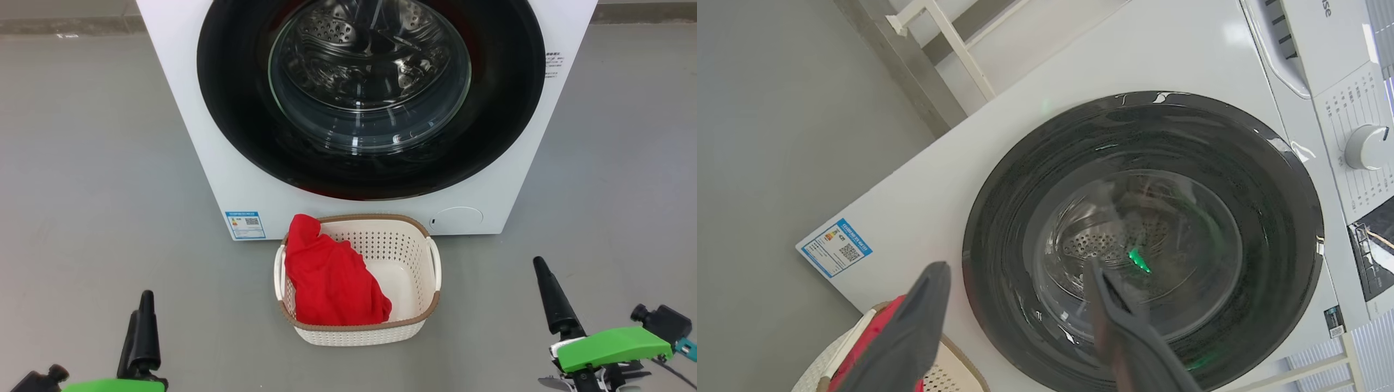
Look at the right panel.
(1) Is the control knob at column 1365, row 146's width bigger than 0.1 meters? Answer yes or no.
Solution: no
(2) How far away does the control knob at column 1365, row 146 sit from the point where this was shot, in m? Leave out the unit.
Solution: 0.379
